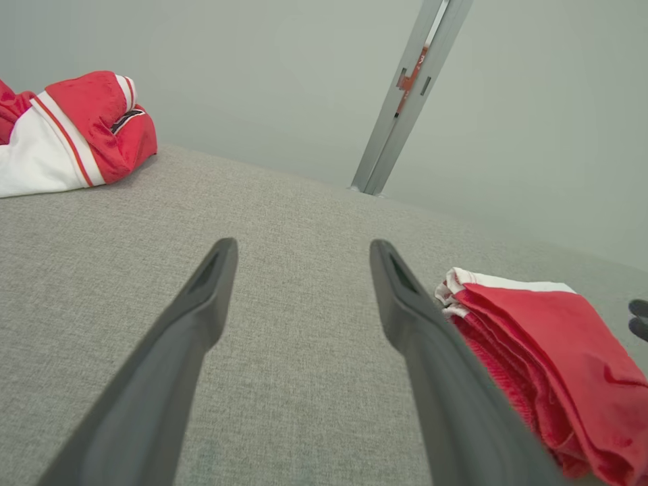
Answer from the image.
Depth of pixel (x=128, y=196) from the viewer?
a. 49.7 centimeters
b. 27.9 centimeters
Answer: b
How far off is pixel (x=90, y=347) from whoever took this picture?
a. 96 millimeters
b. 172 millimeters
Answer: b
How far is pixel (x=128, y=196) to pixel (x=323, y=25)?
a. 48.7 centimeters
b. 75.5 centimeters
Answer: a
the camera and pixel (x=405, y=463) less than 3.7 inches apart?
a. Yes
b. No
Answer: b
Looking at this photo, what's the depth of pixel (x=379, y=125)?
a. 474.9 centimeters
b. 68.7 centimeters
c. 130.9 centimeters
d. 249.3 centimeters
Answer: b
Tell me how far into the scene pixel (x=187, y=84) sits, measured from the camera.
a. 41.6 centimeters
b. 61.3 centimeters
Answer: b
